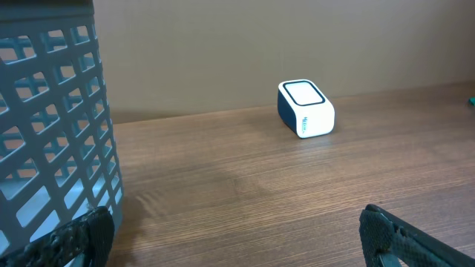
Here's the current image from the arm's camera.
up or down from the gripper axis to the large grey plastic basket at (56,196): down
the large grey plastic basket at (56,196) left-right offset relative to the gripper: left by 0.13m
